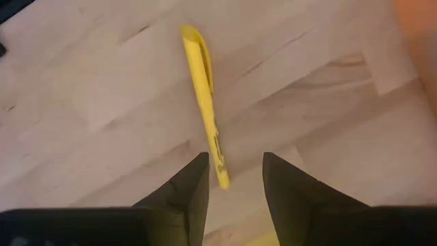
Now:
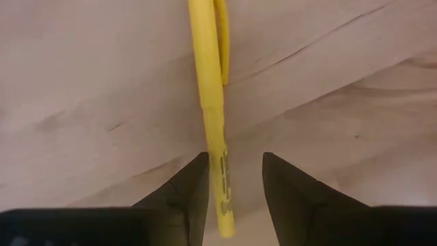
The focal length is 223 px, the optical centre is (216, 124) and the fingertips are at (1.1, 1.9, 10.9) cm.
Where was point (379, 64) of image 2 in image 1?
[312, 67]
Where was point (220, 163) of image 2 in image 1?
[214, 141]
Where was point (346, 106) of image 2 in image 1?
[294, 97]
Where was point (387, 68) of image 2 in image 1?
[318, 69]
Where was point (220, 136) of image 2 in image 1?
[212, 123]
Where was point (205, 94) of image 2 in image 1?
[201, 99]
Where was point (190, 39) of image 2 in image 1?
[190, 68]
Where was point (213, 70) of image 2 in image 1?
[203, 86]
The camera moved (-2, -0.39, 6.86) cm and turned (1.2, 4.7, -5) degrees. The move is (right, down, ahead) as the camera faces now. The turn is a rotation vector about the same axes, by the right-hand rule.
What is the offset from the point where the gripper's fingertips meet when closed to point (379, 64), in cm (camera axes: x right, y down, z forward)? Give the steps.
Same point in image 1: (312, 67)
Lens distortion: small
Without the rotation = (312, 67) rotated by (-1.2, -4.7, 5) degrees = (295, 81)
Disparity in x = 295 - 379 = -84 px
Pixels from centre = 295 - 216 = 79 px
Depth = (focal length * move right - pixels from centre * move ahead) / disparity = (223 * (-2) - 79 * 6.86) / (-84) = (-446 - 541.94) / (-84) = -987.94 / (-84) = 11.8 cm
Right of the camera ≈ 8.8 cm
Down from the camera ≈ -3.2 cm
From the fingertips = (right, down, depth) - fingertips = (8.8, -3.2, 11.8) - (1.1, 1.9, 10.9) = (7.7, -5.1, 0.9) cm
Between the fingers? no
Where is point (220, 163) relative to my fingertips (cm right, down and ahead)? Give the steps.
Same point in image 1: (214, 141)
Lens distortion: small
Without the rotation = (214, 141) rotated by (-1.2, -4.7, 5) degrees = (194, 145)
Disparity in x = 194 - 220 = -26 px
Pixels from centre = 194 - 216 = -22 px
Depth = (focal length * move right - pixels from centre * move ahead) / disparity = (223 * (-2) - (-22) * 6.86) / (-26) = (-446 - (-150.92)) / (-26) = -295.08 / (-26) = 11.3 cm
Right of the camera = (x - centre x) * depth / focal length = (220 - 216) * 11.3 / 223 = 0.2 cm
Down from the camera = (y - centre y) * depth / focal length = (163 - 124) * 11.3 / 223 = 2.0 cm
From the fingertips = (right, down, depth) - fingertips = (0.2, 2.0, 11.3) - (1.1, 1.9, 10.9) = (-0.9, 0.1, 0.4) cm
Between the fingers? yes
